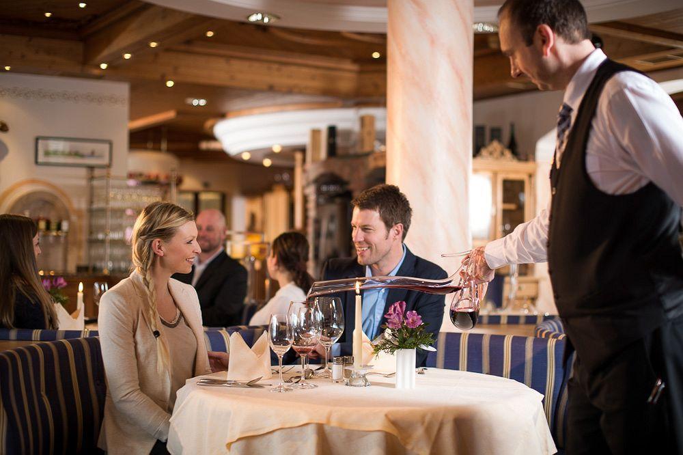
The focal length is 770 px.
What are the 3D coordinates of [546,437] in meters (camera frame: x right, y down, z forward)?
(0.61, 0.63, 2.30)

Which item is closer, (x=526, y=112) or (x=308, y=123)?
(x=526, y=112)

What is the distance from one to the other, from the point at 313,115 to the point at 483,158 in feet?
11.4

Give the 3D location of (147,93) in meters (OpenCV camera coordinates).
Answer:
(-2.63, -1.81, 10.48)

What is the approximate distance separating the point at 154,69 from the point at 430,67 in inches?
195

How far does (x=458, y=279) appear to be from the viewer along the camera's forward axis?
2.27 meters

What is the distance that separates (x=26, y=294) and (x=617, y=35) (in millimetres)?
5475

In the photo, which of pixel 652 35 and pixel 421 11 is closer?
pixel 421 11

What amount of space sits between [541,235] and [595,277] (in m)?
0.36

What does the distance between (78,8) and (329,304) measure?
609 centimetres

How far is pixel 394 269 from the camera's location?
3.44m

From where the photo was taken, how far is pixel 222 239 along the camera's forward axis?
18.1ft

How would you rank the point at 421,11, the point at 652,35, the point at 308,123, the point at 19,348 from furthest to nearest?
the point at 308,123 → the point at 652,35 → the point at 421,11 → the point at 19,348

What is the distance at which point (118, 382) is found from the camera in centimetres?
251

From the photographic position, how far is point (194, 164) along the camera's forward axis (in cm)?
1719

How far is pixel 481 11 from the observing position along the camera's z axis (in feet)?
19.5

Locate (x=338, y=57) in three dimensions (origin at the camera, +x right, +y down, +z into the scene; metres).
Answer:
(-0.04, -2.11, 9.58)

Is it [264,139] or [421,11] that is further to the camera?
[264,139]

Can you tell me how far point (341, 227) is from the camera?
10633mm

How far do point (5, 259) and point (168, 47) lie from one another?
5203 millimetres

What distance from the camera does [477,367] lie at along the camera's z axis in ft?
11.1

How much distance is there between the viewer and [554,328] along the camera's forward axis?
391 cm

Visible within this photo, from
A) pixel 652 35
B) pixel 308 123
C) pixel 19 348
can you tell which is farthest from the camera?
pixel 308 123
